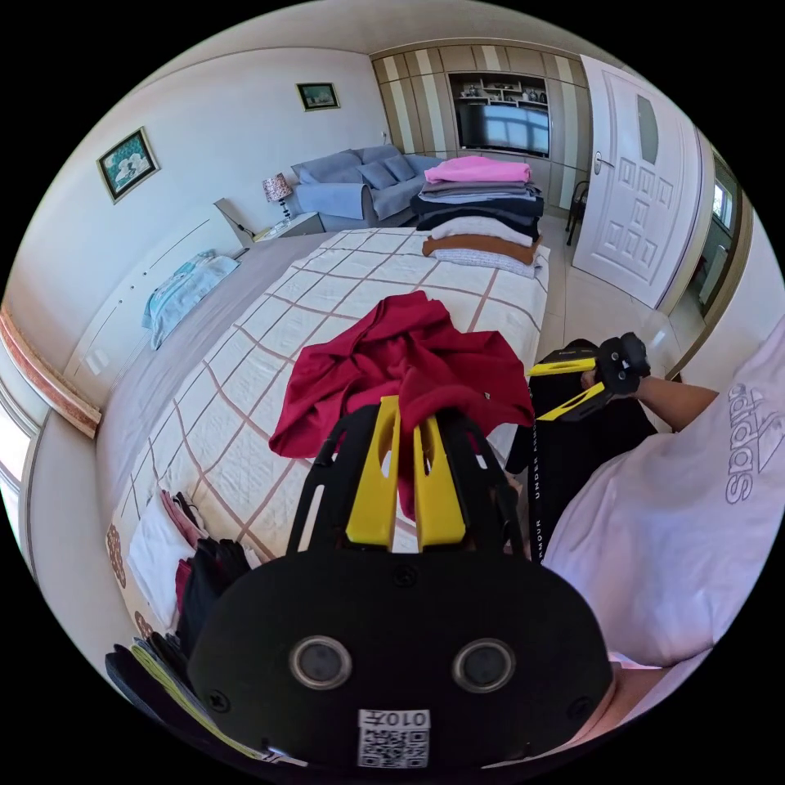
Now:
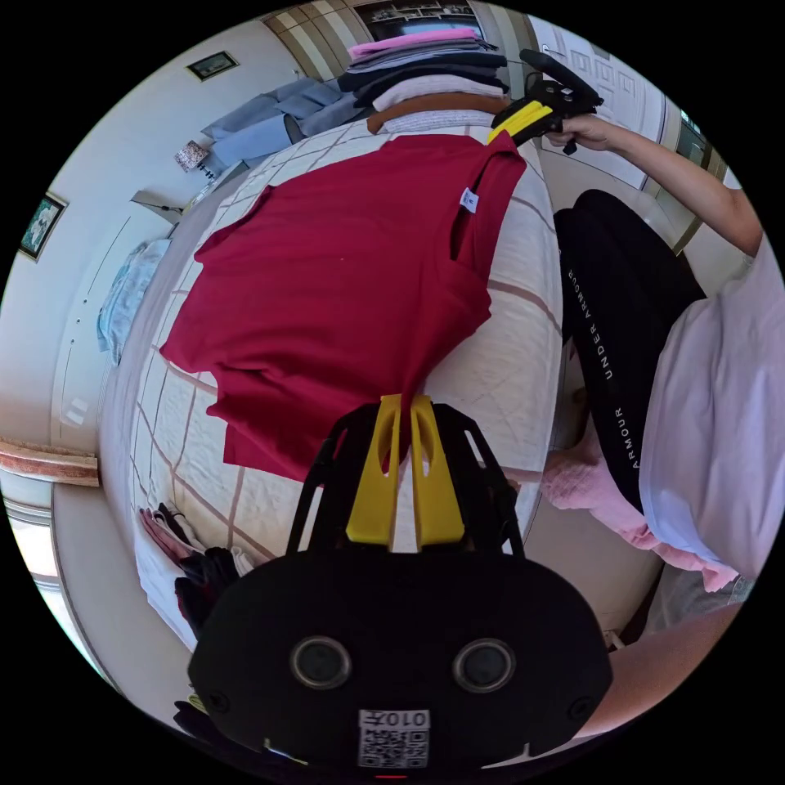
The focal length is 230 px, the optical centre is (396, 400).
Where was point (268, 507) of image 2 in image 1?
[283, 523]
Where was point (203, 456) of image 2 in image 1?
[236, 473]
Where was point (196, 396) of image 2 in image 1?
[243, 428]
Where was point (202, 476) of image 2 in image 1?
[231, 487]
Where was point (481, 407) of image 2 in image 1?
hidden
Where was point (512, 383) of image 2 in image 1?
hidden
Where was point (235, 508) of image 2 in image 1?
[254, 518]
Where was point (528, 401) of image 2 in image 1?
hidden
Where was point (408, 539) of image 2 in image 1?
hidden
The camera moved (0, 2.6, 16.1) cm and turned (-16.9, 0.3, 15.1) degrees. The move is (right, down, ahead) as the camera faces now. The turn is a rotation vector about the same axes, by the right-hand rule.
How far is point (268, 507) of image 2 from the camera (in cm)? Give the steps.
Same point in image 1: (283, 523)
Lens distortion: too large to triangulate
Depth ≈ 22.4 cm
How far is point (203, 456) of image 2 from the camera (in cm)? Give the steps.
Same point in image 1: (236, 473)
Lens distortion: too large to triangulate
Depth ≈ 27.5 cm
